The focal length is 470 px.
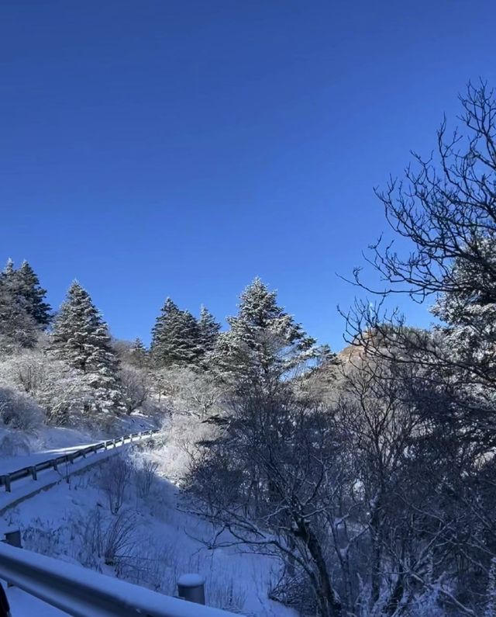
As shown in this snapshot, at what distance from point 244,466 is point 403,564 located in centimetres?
1117

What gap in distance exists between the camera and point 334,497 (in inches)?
484

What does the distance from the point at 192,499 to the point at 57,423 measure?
16366mm

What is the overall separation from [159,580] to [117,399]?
111 feet

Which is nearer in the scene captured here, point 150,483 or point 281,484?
point 281,484

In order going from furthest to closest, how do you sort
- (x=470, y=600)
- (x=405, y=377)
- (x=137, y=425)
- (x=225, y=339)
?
(x=137, y=425) > (x=225, y=339) > (x=470, y=600) > (x=405, y=377)

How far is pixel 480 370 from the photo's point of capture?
5.32 metres

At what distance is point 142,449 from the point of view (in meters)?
30.7

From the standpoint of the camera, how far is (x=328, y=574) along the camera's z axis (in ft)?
34.4

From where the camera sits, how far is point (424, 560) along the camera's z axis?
9.35 m

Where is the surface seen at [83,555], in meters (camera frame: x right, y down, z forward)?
(-3.36, 5.03, 9.69)

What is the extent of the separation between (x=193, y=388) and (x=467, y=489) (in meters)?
32.0

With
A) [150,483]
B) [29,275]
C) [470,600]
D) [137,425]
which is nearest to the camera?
[470,600]

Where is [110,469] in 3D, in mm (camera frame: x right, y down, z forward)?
(-5735, 6688, 19797)

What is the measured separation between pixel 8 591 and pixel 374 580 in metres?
8.41

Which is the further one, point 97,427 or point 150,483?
point 97,427

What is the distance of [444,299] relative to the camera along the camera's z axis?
6.38m

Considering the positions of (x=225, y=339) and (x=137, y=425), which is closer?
(x=225, y=339)

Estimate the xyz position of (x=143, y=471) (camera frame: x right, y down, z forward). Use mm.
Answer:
(-5049, 7883, 23000)

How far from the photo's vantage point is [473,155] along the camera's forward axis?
501cm

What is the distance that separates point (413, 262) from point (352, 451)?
9.11 metres

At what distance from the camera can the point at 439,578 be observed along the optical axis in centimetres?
970

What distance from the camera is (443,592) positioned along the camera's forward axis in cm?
880
